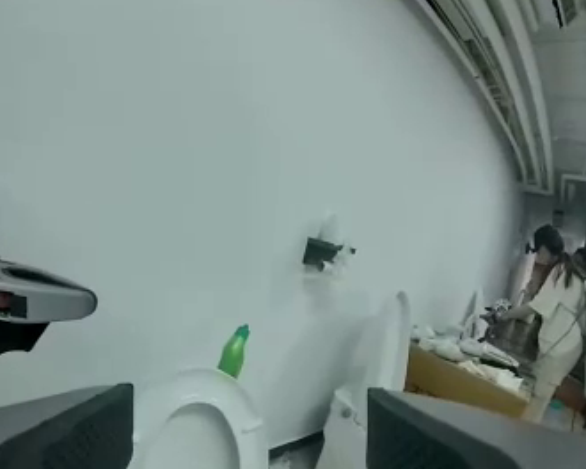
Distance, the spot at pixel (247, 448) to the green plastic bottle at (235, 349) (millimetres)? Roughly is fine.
Close to 245 millimeters.
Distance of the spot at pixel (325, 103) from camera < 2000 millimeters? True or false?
True.
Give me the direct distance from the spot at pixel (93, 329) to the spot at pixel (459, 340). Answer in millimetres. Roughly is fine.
It comes to 2054 millimeters.
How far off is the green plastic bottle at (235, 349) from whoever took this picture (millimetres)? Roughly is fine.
Looks like 541 millimeters.
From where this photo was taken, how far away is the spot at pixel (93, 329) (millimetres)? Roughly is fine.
Somewhere near 558 millimeters.
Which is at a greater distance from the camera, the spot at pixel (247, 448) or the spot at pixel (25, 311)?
The spot at pixel (247, 448), I'd say.
